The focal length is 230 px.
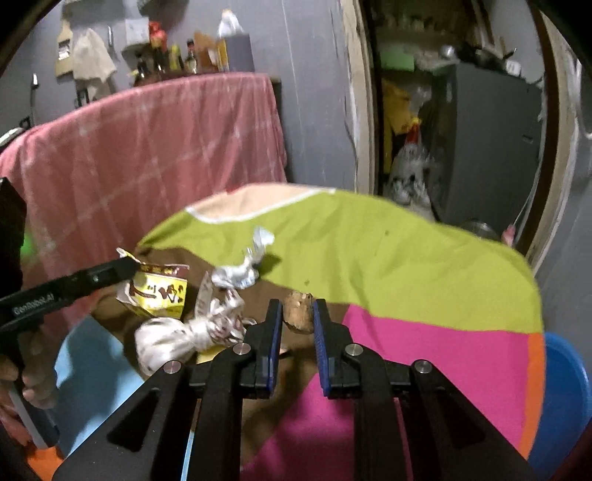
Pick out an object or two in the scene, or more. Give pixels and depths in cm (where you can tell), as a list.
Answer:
- knotted white printed wrapper (185, 333): 13.8 cm
- multicoloured cloth (389, 259): 21.0 cm
- crumpled silver wrapper (244, 268): 21.3 cm
- pink cloth (148, 148): 27.1 cm
- blue bin (566, 400)
- open doorway (463, 130): 64.1 cm

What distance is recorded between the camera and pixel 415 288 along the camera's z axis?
0.571ft

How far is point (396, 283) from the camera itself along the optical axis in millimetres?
185

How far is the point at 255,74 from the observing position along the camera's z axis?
443 millimetres

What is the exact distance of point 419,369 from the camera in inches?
2.45

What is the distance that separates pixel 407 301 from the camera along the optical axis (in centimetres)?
16.7

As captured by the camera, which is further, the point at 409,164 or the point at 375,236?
the point at 409,164

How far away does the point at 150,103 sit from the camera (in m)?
0.245

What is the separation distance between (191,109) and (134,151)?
5.14 inches

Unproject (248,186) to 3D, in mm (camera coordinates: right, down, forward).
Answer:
(-67, -89, 327)

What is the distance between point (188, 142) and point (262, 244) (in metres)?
0.266

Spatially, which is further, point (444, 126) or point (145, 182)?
point (444, 126)

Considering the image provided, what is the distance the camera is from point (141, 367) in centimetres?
12.4

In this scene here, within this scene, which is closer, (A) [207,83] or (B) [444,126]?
(A) [207,83]

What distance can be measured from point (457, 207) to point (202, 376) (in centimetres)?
113.5

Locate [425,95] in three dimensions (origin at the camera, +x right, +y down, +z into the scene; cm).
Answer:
(92.9, -106.2, 113.1)

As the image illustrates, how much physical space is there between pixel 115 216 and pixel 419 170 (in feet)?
5.077

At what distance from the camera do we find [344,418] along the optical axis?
0.104 meters
